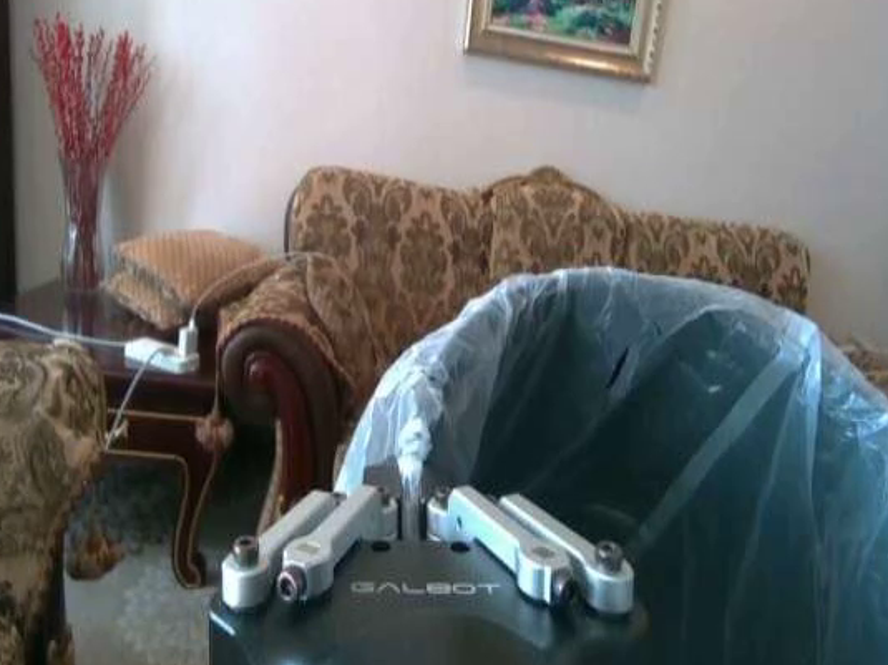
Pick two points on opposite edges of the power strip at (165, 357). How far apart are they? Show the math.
Real span: about 21.8 cm
Endpoints: (125, 345), (196, 367)
Apparent span = sqrt((196 - 125)^2 + (367 - 345)^2) = 74 px
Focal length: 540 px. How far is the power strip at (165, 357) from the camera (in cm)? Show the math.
Depth = focal length * real span / apparent span = 540 * 21.8 / 74 = 159.1 cm
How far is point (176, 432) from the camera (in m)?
1.511
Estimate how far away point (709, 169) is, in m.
2.391
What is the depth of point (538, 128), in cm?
232.6
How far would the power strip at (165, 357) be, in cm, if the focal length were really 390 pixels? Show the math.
Depth = focal length * real span / apparent span = 390 * 21.8 / 74 = 114.9 cm
